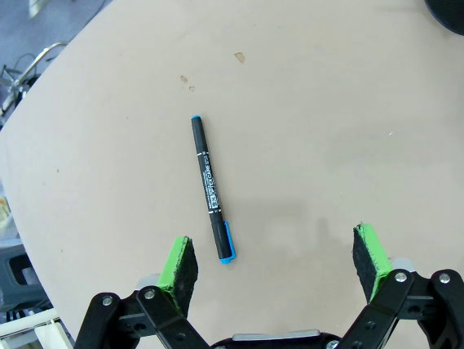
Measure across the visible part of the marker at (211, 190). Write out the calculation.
True size ≈ 13.2 cm
Opposite edges: (194, 115), (228, 262)
Size in pixels = √((228 - 194)² + (262 - 115)²) = 151 px
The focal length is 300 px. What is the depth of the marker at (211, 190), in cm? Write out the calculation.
Depth = focal length × true size / size in pixels = 300 × 13.2 / 151 = 26.2 cm
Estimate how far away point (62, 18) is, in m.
1.47
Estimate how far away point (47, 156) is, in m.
0.30
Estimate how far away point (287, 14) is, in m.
0.26
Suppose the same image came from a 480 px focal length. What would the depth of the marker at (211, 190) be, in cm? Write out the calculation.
Depth = focal length × true size / size in pixels = 480 × 13.2 / 151 = 42.0 cm
